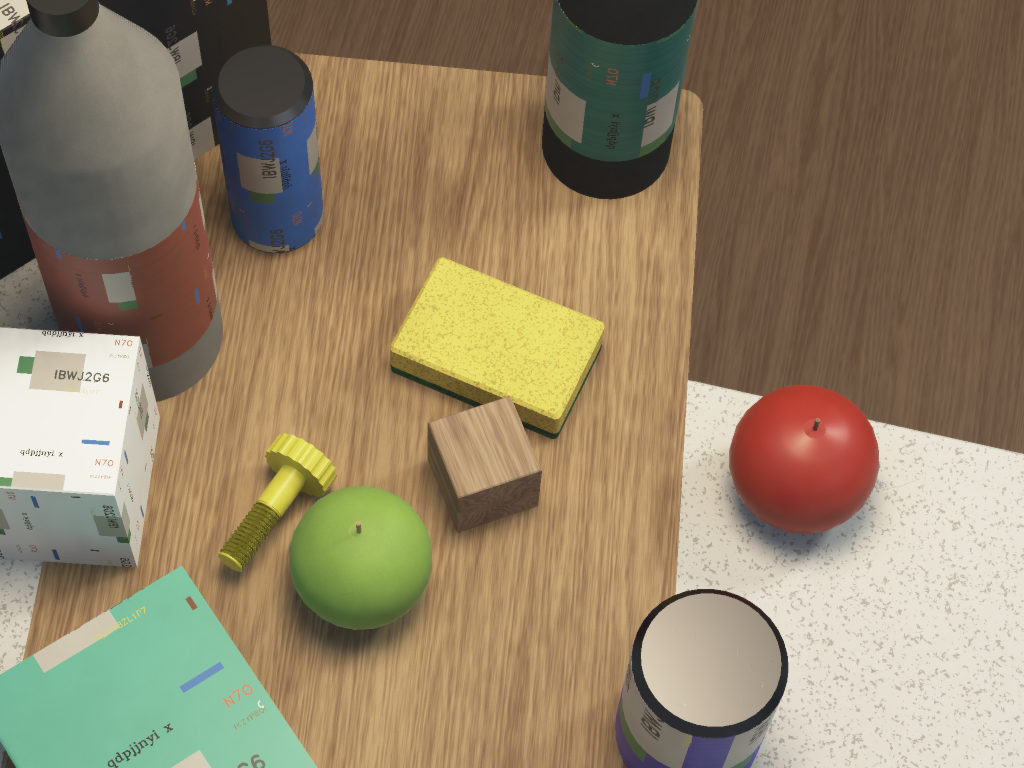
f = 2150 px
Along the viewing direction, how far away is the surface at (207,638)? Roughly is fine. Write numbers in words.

One hundred nine centimetres.

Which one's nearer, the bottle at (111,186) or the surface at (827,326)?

The bottle at (111,186).

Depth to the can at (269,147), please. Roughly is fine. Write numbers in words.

One hundred thirteen centimetres.

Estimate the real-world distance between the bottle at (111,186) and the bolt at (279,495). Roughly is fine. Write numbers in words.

Twenty-one centimetres.

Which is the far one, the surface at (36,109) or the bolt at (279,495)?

The bolt at (279,495).

